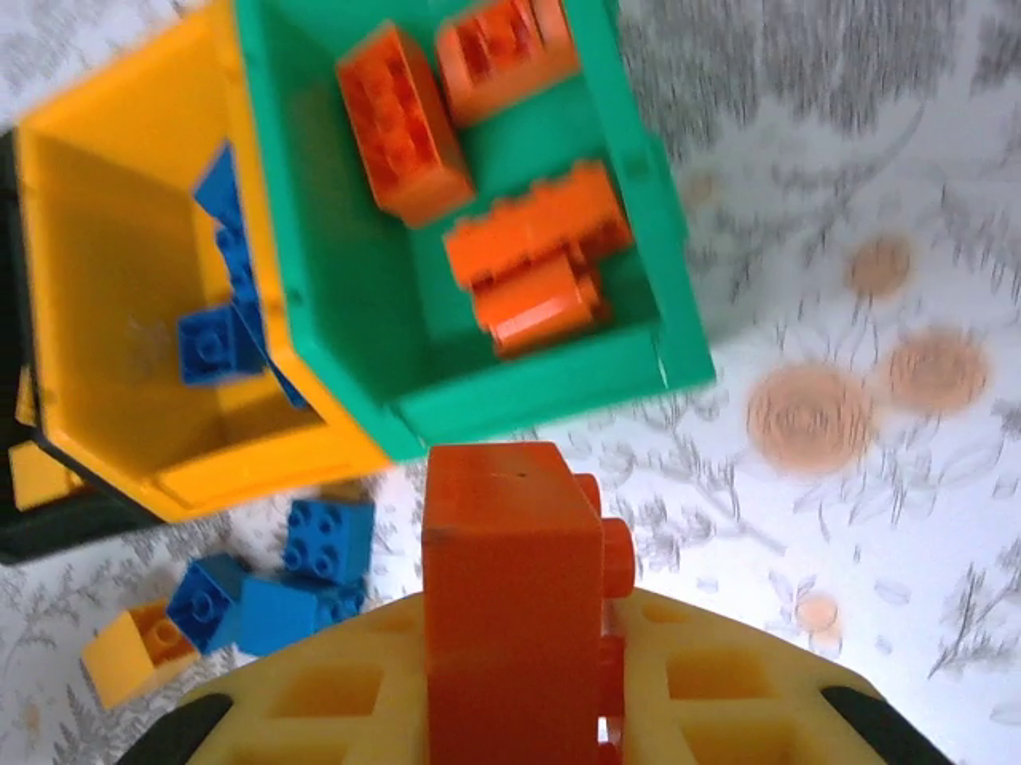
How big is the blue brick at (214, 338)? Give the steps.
Physical size ≈ 3.4 cm
Edge pixels: (208, 309), (225, 380)
Size in the image = √((225 − 208)² + (380 − 309)²) = 73 px
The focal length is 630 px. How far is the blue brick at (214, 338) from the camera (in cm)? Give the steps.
Depth = focal length × physical size ÷ size in the image = 630 × 3.4 ÷ 73 = 29.3 cm
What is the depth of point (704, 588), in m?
0.222
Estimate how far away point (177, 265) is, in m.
0.304
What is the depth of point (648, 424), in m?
0.233
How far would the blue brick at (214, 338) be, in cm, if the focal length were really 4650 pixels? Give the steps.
Depth = focal length × physical size ÷ size in the image = 4650 × 3.4 ÷ 73 = 216.6 cm
